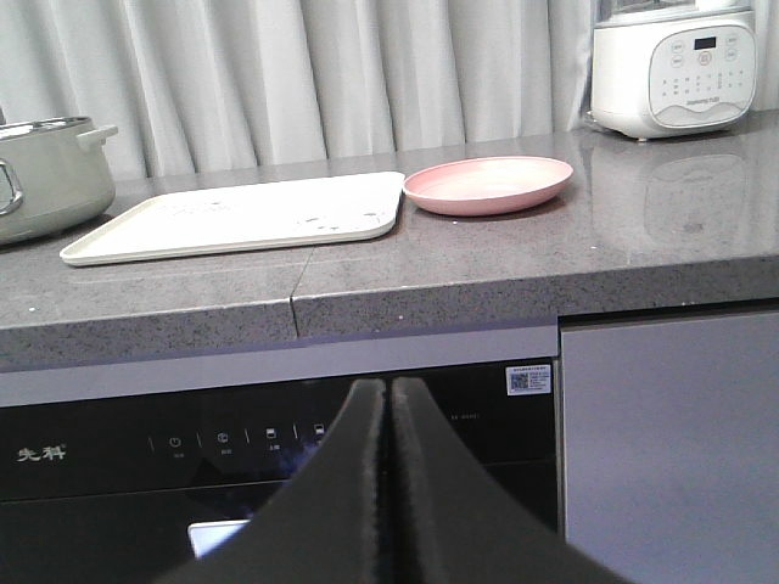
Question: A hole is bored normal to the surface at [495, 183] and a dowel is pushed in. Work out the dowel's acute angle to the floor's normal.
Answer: 6°.

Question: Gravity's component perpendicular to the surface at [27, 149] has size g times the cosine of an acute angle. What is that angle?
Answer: 85°.

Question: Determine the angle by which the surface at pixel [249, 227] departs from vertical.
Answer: 89°.

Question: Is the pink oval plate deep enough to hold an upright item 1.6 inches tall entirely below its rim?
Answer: No.

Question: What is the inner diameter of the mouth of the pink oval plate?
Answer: 7.5 inches.

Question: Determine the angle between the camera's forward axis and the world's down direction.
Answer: 66°.

